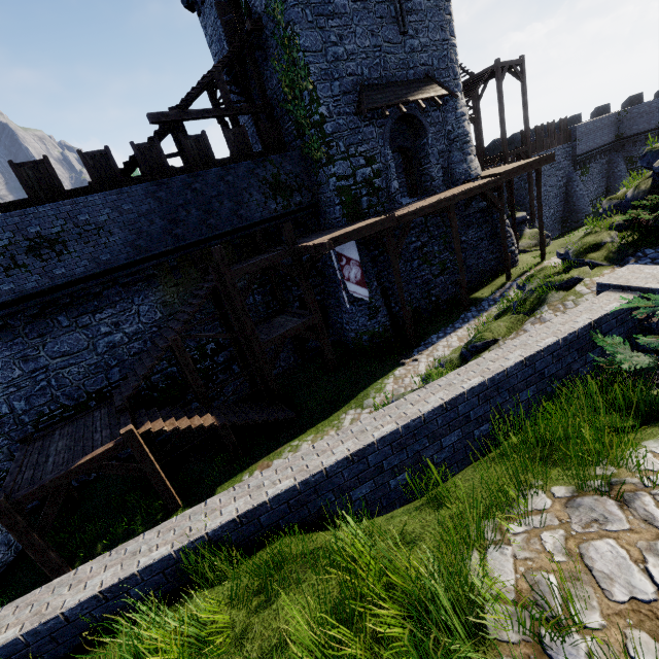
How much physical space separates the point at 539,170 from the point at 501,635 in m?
22.5

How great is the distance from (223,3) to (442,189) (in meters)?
14.9

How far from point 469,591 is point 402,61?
20523mm

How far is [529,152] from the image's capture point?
26.1m

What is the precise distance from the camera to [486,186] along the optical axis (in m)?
16.5

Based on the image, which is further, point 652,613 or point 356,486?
point 356,486

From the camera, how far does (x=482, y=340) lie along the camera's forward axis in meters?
10.8

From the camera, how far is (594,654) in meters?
1.81

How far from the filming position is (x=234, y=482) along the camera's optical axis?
10672 millimetres

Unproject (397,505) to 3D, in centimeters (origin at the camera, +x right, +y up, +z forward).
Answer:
(98, -252, 473)

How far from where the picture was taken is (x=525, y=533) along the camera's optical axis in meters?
2.82

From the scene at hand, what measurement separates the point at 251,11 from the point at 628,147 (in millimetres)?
40312

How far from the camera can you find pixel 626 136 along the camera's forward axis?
3388 cm

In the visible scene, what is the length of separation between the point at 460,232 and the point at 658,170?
8.38 m

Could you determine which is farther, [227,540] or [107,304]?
[107,304]

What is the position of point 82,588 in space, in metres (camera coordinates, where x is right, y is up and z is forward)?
(-2.64, -2.77, 3.52)

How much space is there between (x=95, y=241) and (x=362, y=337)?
11721 mm

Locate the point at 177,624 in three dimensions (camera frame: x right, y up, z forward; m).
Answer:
(-1.35, -2.61, 2.92)

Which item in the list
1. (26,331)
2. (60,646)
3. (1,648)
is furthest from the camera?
(26,331)

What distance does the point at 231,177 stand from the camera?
14.7 metres

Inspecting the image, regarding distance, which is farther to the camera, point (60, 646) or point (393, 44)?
point (393, 44)

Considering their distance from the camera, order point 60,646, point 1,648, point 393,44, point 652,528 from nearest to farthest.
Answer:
point 652,528 < point 1,648 < point 60,646 < point 393,44

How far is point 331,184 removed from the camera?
1581 cm
